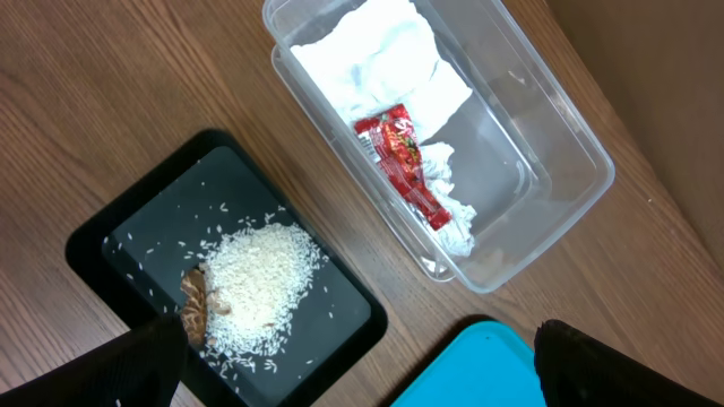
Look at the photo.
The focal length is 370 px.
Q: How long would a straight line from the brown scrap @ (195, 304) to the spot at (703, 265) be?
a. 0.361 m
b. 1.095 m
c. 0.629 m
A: c
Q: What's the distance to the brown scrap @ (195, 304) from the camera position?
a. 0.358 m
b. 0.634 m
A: a
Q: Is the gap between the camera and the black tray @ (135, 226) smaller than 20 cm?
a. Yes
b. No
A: b
